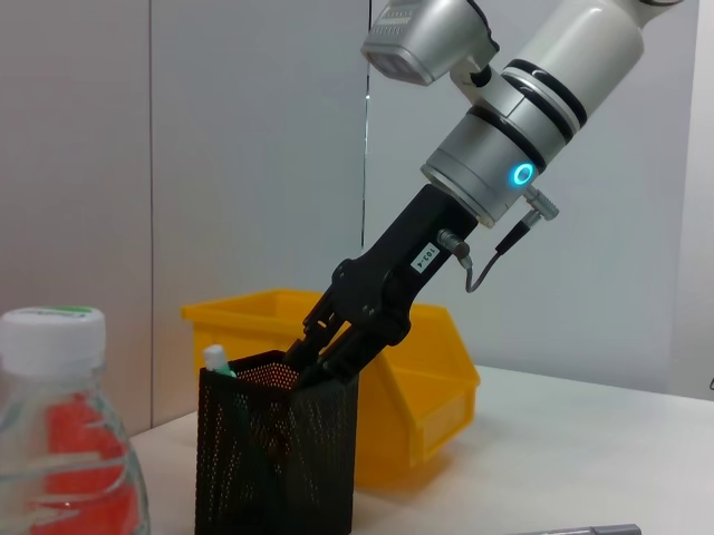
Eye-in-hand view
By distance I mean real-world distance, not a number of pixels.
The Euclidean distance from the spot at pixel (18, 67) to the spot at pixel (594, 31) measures 14.7 in.
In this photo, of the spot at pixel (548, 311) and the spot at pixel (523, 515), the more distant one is the spot at pixel (548, 311).
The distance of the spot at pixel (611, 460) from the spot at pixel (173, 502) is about 14.0 in.
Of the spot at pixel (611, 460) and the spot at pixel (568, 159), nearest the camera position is the spot at pixel (611, 460).
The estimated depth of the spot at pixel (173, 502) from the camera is 18.8 in.
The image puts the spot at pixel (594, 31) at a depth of 14.3 in.
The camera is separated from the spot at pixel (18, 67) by 18.6 in.
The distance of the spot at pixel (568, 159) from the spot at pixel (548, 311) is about 7.4 in.
